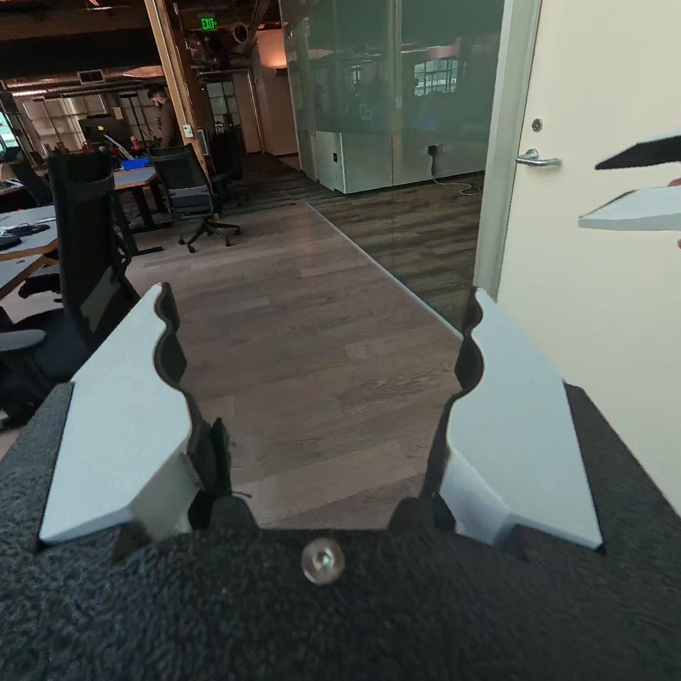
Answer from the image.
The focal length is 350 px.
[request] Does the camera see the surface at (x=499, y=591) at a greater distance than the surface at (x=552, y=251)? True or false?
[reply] false
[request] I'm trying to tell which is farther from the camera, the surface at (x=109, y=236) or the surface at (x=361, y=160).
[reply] the surface at (x=361, y=160)
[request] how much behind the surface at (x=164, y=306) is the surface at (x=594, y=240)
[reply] 988 millimetres
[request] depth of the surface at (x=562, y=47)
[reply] 1018 millimetres
